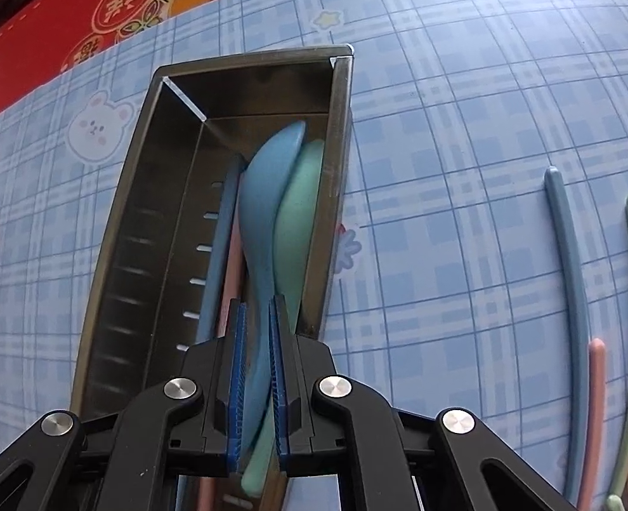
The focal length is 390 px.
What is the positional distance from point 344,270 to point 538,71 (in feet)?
0.45

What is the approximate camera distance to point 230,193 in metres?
0.18

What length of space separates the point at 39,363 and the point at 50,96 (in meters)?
0.21

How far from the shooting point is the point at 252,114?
0.605 ft

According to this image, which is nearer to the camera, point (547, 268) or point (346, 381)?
point (346, 381)

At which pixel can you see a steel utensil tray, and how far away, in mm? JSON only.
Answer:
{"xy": [135, 216], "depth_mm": 155}

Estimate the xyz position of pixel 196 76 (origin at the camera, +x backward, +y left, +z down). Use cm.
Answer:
(-16.0, 5.2, -8.1)

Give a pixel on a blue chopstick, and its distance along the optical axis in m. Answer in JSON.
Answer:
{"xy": [575, 300], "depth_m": 0.132}

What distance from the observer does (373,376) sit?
5.83 inches

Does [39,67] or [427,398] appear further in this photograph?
[39,67]

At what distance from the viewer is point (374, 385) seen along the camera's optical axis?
14.7cm

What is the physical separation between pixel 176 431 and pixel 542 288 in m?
0.14

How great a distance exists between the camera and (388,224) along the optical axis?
0.16 m

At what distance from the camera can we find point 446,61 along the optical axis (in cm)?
16.9

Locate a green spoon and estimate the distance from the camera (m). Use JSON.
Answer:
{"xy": [299, 216], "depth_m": 0.137}

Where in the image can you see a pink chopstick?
(596, 408)

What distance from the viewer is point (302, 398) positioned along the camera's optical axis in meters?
0.08

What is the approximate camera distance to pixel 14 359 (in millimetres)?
197

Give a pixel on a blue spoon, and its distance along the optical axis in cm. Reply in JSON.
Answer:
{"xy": [270, 205], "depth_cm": 13.9}

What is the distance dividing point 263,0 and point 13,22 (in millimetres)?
411

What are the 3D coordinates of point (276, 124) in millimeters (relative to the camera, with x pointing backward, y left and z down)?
(-181, 17, -63)

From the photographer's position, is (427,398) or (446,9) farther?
(446,9)
